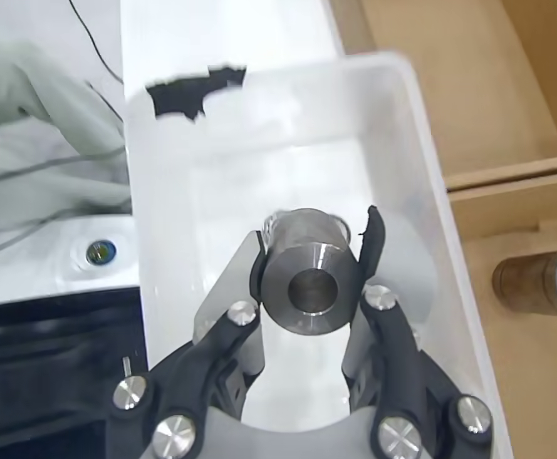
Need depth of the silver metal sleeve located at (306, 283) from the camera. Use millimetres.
104 mm, roughly.
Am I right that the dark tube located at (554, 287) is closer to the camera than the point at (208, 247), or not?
yes
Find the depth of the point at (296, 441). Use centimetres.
Looks like 5.7 cm.
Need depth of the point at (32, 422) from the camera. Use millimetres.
503 mm, roughly.
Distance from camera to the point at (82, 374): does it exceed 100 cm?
no
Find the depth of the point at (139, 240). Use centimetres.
18.1 cm or so.
